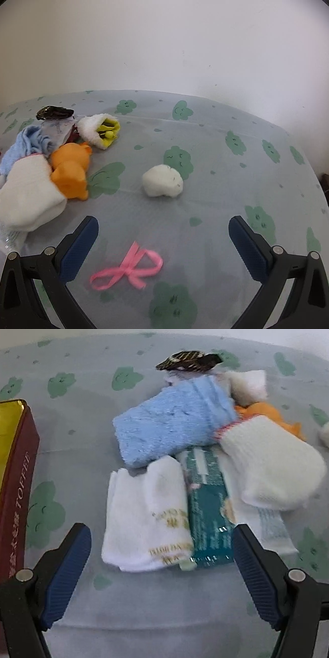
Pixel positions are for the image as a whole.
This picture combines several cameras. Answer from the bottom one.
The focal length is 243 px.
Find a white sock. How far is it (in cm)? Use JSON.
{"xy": [274, 464], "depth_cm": 17.5}
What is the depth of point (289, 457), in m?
0.18
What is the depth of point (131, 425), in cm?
23.1
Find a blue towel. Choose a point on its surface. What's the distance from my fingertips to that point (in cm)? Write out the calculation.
Where the fingertips would meet: at (160, 523), depth: about 13.1 cm
Blue towel: at (173, 425), depth: about 22.2 cm
Ahead = object depth - fingertip depth = 22.2 - 13.1 = 9.1 cm
Right of the fingertips: about 1.2 cm
Down from the fingertips: about -6.6 cm
Total distance = sqrt(ahead^2 + right^2 + down^2) = sqrt(9.1^2 + 1.2^2 + (-6.6)^2) = 11.3 cm
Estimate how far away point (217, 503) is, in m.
0.18
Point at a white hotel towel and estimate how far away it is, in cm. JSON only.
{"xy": [146, 523], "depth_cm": 16.9}
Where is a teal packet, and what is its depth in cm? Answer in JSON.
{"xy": [209, 518], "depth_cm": 17.2}
